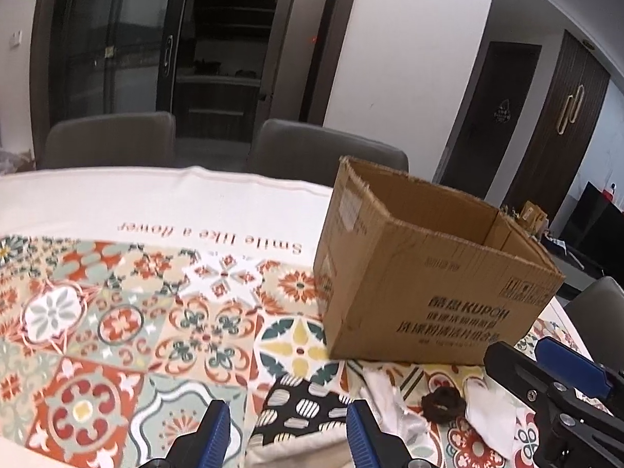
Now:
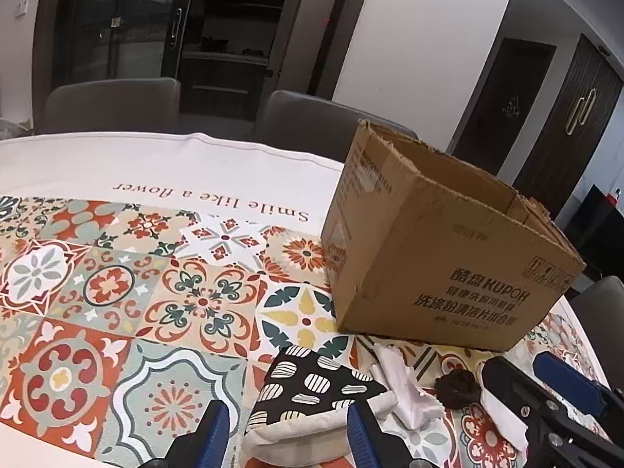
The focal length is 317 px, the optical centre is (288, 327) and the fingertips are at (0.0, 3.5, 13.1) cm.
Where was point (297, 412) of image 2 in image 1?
[288, 434]
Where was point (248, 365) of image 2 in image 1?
[248, 393]
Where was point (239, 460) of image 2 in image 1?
out of view
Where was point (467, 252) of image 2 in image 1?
[442, 281]
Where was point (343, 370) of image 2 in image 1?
[331, 395]
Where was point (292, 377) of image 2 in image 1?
[285, 404]
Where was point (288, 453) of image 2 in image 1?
out of view
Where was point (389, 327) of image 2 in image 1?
[376, 352]
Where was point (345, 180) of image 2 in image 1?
[331, 217]
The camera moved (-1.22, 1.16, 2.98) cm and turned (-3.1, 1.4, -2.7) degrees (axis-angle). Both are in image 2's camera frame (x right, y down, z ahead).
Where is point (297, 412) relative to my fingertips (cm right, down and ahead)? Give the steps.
Same point in image 1: (288, 434)
Lens distortion: small
Without the rotation = (288, 434) rotated by (3.1, -1.4, 2.7) degrees = (276, 415)
Parallax in x = 276 − 297 = -21 px
Pixels from centre = 276 − 288 = -12 px
Depth = (focal length × move right − pixels from centre × move ahead) ÷ parallax = (317 × (-1.22) − (-12) × 2.98) ÷ (-21) = (-386.74 − (-35.76)) ÷ (-21) = -350.98 ÷ (-21) = 16.7 cm
Right of the camera = (x − centre x) × depth ÷ focal length = (297 − 288) × 16.7 ÷ 317 = 0.5 cm
Down from the camera = (y − centre y) × depth ÷ focal length = (412 − 327) × 16.7 ÷ 317 = 4.5 cm
From the fingertips = (right, down, depth) − fingertips = (0.5, 4.5, 16.7) − (0.0, 3.5, 13.1) = (0.5, 1.0, 3.6) cm
Would closing now pinch that exact spot? no
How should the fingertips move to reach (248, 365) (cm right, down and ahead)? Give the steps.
Same point in image 1: (248, 393)
Lens distortion: small
Without the rotation = (248, 393) rotated by (3.1, -1.4, 2.7) degrees = (238, 373)
Parallax in x = 238 − 248 = -10 px
Pixels from centre = 238 − 288 = -50 px
Depth = (focal length × move right − pixels from centre × move ahead) ÷ parallax = (317 × (-1.22) − (-50) × 2.98) ÷ (-10) = (-386.74 − (-149)) ÷ (-10) = -237.74 ÷ (-10) = 23.8 cm
Right of the camera = (x − centre x) × depth ÷ focal length = (248 − 288) × 23.8 ÷ 317 = -3.0 cm
Down from the camera = (y − centre y) × depth ÷ focal length = (365 − 327) × 23.8 ÷ 317 = 2.9 cm
From the fingertips = (right, down, depth) − fingertips = (-3.0, 2.9, 23.8) − (0.0, 3.5, 13.1) = (-3.0, -0.6, 10.7) cm
Would closing now pinch that exact spot? no
